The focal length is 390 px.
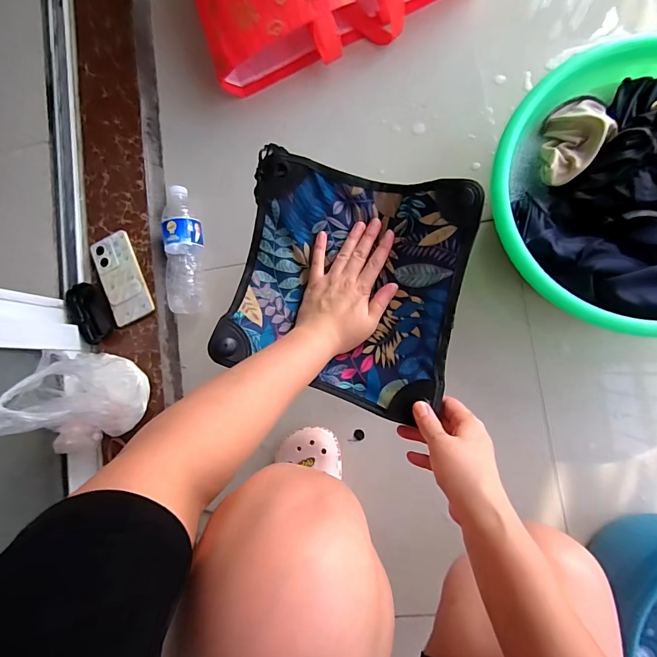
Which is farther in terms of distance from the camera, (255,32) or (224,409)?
(255,32)

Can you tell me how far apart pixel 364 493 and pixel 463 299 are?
0.364 meters

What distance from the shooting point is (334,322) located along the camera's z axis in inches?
18.09

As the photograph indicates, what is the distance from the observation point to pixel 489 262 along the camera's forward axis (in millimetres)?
654

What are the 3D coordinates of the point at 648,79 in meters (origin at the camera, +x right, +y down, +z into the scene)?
(0.431, -0.335, 0.527)

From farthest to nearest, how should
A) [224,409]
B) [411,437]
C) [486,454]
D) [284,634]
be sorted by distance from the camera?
[411,437] → [486,454] → [224,409] → [284,634]

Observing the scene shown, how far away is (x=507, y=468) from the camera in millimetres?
619

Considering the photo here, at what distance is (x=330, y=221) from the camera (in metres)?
0.495

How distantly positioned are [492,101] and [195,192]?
55.4cm

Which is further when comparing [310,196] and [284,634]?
[310,196]

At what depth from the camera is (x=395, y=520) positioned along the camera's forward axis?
572 millimetres

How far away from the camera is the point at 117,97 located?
0.743 m

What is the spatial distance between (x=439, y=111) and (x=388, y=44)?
0.145 metres

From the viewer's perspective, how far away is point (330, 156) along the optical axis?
70.8 centimetres

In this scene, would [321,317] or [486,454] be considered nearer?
[486,454]

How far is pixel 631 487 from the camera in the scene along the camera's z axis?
0.571 meters

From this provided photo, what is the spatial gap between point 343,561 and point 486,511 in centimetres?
15.8

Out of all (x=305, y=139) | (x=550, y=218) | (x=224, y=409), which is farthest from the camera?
(x=305, y=139)

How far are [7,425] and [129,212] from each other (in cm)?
41.6

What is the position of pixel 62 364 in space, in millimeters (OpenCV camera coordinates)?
(-369, 50, 544)

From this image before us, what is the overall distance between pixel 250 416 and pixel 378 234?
0.939 ft

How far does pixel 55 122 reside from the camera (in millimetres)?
751

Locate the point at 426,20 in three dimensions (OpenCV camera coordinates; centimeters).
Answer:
(16.5, -51.8, 66.0)
